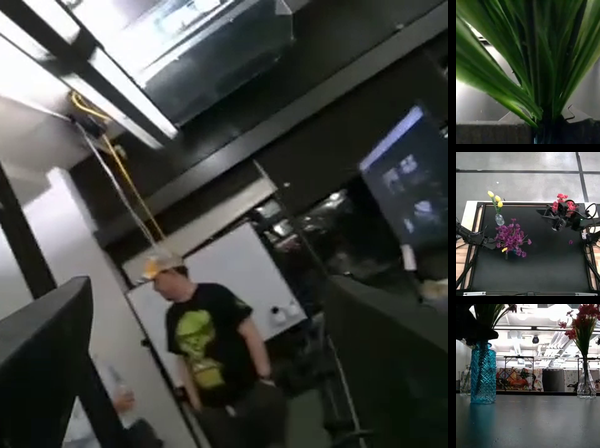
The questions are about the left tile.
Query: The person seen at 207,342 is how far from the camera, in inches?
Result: Its depth is about 85.4 inches.
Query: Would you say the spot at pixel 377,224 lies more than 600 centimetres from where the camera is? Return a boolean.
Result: False
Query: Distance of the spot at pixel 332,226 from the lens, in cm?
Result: It's about 348.1 centimetres away.
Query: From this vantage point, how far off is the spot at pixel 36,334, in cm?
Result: It's 6.8 centimetres away.
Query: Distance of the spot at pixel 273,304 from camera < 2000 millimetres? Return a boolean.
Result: False
